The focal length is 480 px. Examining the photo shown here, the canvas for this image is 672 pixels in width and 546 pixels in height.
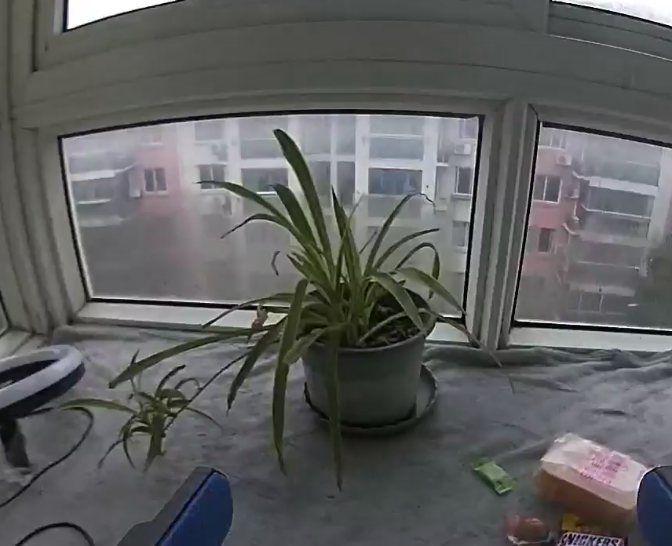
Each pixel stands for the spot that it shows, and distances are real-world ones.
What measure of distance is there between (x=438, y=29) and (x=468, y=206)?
0.745 feet

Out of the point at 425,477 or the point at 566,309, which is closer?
the point at 425,477

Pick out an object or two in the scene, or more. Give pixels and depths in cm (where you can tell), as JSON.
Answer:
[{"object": "potted spider plant", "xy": [359, 358], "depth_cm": 43.3}, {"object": "ring light", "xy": [2, 394]}, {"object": "bagged bread slice", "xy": [591, 476], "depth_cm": 34.4}]

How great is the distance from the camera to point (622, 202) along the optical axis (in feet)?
1.76

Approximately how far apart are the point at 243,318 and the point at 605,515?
53.9 centimetres

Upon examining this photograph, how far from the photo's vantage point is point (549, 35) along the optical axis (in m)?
0.43

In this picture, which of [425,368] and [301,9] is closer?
[301,9]

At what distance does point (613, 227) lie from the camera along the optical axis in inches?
21.80

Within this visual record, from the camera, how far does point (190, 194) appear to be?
2.149 ft

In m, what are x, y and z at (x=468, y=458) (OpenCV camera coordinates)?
(0.126, 0.182, 0.436)

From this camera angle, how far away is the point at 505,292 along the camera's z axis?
0.56m

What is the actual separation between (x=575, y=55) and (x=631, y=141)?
6.09 inches

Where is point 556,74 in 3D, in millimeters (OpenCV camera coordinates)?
(220, -217, 442)

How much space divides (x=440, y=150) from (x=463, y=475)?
0.37m

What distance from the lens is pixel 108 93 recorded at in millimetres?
553

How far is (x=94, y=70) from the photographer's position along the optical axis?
541mm

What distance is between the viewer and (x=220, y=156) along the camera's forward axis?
2.044ft

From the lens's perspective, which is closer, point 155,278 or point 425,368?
point 425,368
